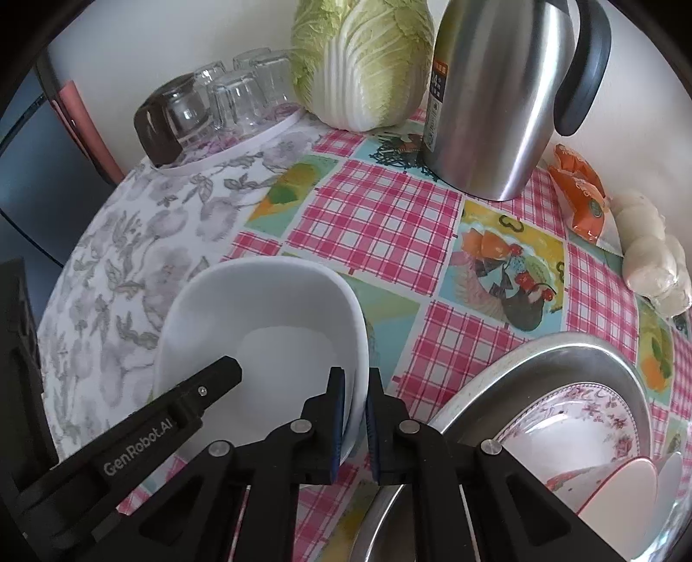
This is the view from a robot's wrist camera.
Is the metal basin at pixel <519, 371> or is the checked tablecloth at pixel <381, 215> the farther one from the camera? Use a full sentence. Given the metal basin at pixel <519, 371> and the checked tablecloth at pixel <381, 215>, the farther one from the lens is the checked tablecloth.
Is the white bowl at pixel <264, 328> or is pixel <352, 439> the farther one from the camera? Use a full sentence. Given the white bowl at pixel <264, 328> and pixel <352, 439>, the farther one from the lens is the white bowl at pixel <264, 328>.
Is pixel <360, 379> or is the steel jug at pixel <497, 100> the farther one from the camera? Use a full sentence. Given pixel <360, 379> and the steel jug at pixel <497, 100>, the farther one from the lens is the steel jug at pixel <497, 100>.
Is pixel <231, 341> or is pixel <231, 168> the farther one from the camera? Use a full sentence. Given pixel <231, 341> and pixel <231, 168>, the farther one from the lens is pixel <231, 168>.
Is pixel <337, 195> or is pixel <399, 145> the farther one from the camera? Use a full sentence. Given pixel <337, 195> and pixel <399, 145>, the farther one from the lens is pixel <399, 145>.
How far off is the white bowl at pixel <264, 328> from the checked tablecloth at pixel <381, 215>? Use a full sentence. From the checked tablecloth at pixel <381, 215> to the white bowl at pixel <264, 328> it is 13.0 centimetres.
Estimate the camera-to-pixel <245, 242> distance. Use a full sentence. Pixel <245, 242> lies at roughly 21.2 centimetres from the camera.
